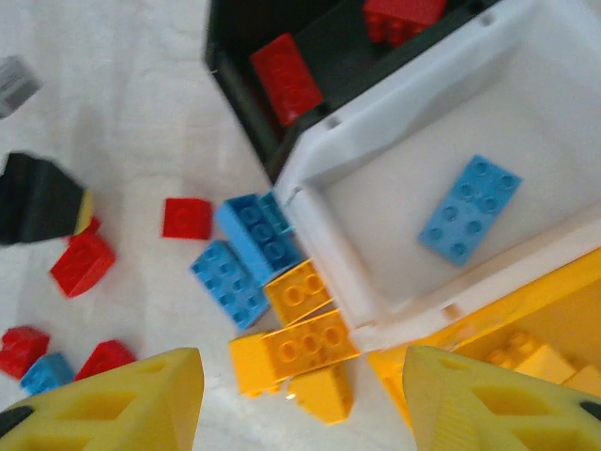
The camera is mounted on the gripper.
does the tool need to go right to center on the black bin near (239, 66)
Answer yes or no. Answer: No.
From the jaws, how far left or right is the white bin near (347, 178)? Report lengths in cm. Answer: Best guess: 3.5 centimeters right.
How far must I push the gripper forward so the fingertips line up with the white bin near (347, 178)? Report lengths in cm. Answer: Estimated 18.9 centimeters.
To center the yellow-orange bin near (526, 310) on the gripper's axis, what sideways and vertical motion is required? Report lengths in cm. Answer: Shift 9.9 centimeters right and 3.1 centimeters down.
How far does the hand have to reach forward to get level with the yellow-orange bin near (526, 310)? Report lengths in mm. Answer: Approximately 60 millimeters.
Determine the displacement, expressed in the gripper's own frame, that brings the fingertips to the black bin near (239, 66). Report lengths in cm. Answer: Shift 4.3 centimeters left, 5.9 centimeters up and 22.3 centimeters forward.
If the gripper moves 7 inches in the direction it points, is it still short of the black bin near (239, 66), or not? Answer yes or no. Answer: Yes.
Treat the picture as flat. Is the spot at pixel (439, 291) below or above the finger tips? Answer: In the picture, the spot at pixel (439, 291) is above the finger tips.
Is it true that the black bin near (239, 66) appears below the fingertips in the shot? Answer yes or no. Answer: No.
